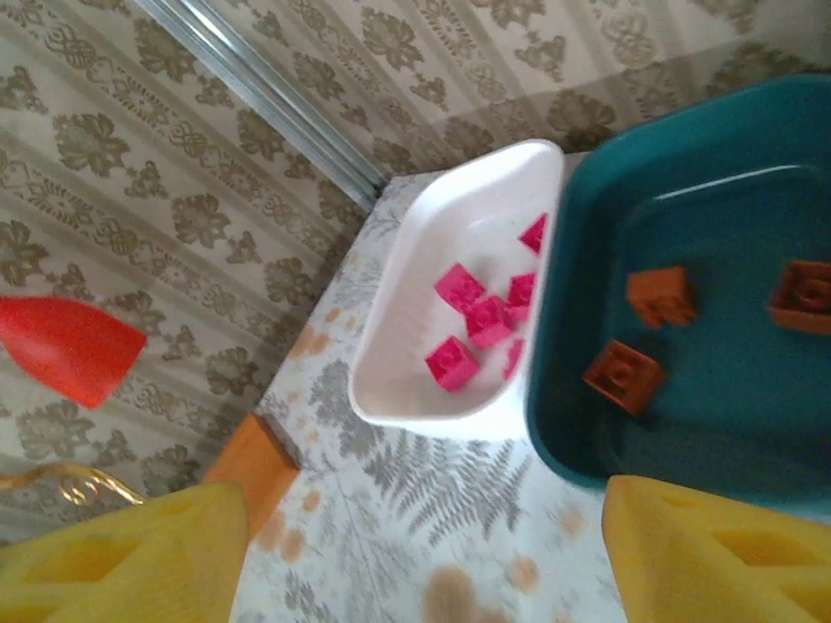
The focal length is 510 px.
the magenta pink plastic block located at <451, 364> real width (centimetres) ... 3.5
distance from the dark teal tray located at <714, 188> to the magenta pink plastic block located at <451, 364> (centimetres) ... 22.4
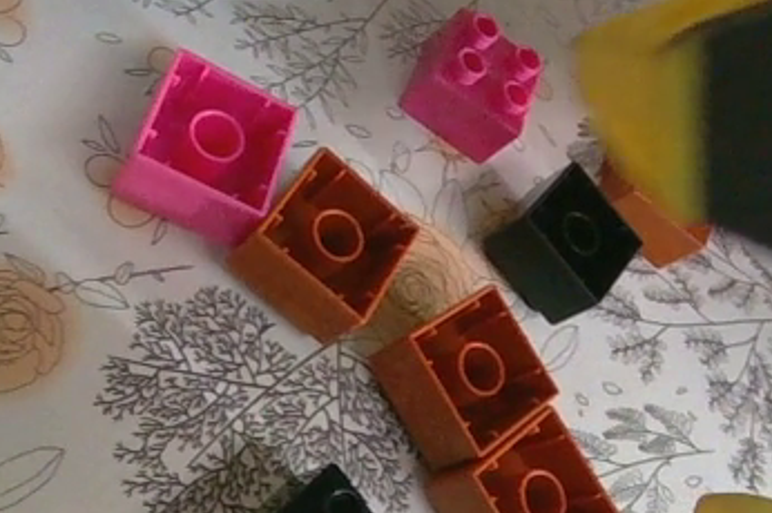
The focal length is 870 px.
the pink block located at <204, 159> real width (centimetres) ... 3.2
distance from the orange-red block located at <324, 259> to the pink block located at <204, 159> (centimetres) ... 3.5
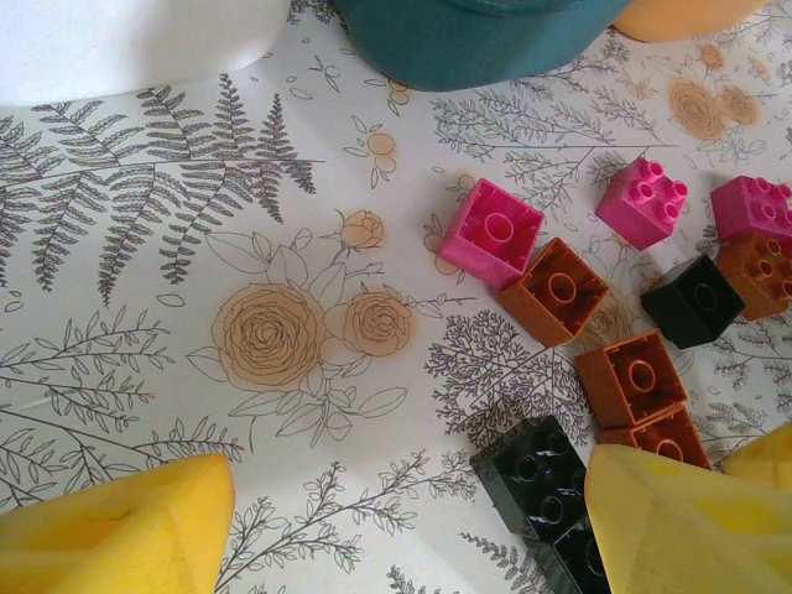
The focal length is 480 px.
the magenta pink lego located at <641, 204> real width (centimetres) ... 3.8
distance from the magenta pink lego located at <641, 204> to the orange-brown lego located at <557, 296> (centimetres) ... 7.1
